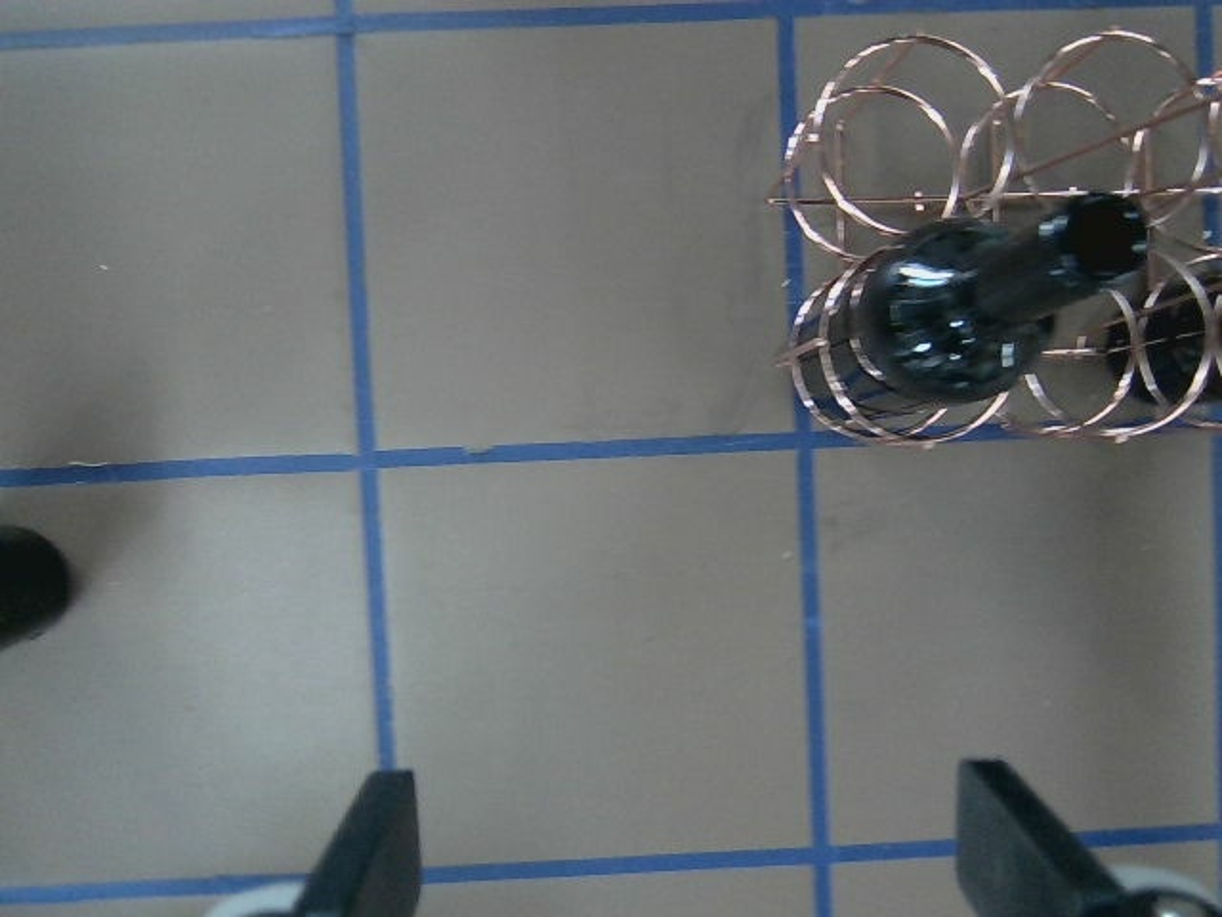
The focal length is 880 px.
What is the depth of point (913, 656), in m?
0.502
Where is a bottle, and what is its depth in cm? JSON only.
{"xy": [948, 319], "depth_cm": 31.7}
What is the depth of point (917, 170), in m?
0.489
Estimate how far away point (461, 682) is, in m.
0.499
